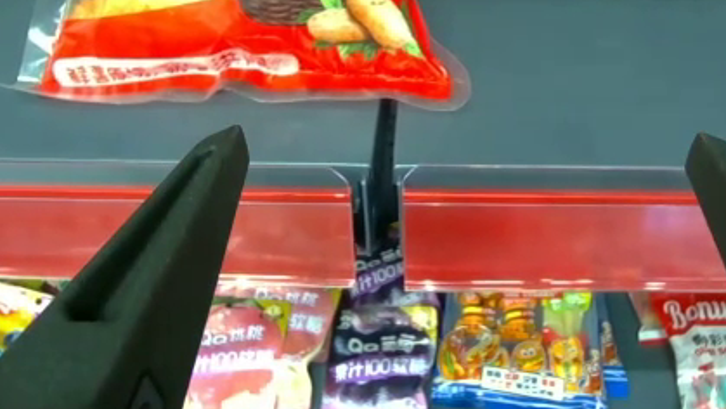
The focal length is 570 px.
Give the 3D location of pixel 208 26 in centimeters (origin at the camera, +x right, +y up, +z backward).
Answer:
(-6.4, 7.5, -24.3)

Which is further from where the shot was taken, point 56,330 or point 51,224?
point 51,224

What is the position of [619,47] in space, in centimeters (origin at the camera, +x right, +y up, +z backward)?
(12.2, 7.5, -25.5)

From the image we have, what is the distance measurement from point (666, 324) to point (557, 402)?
0.152 meters

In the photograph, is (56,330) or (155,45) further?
(155,45)

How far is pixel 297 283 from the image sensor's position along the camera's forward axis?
23.1cm

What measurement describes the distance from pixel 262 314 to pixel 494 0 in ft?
1.550

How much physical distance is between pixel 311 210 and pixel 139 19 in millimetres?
117

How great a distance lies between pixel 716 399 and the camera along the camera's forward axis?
534 millimetres

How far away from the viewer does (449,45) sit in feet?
0.884

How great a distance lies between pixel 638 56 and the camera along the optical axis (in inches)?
9.84

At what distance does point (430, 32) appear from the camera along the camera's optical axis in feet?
0.911

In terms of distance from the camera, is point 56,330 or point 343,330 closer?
point 56,330

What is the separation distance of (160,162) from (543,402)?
45.9 centimetres

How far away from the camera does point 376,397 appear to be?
60.4 cm

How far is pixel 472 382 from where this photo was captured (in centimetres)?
57.3

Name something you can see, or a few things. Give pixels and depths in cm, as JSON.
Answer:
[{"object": "red strip", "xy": [570, 227], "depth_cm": 20.9}]

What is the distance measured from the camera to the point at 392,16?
0.749ft
